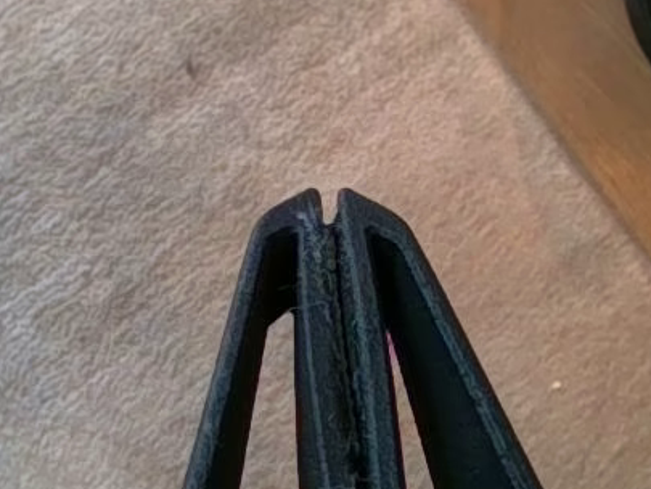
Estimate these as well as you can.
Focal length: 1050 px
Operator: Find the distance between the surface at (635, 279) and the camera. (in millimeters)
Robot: 735 millimeters
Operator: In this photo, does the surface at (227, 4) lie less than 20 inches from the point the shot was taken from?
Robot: nope
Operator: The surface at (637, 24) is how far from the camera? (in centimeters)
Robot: 77.5 centimeters
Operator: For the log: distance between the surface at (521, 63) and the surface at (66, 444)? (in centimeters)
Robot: 41.3 centimeters
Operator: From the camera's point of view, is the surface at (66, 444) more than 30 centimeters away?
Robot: yep
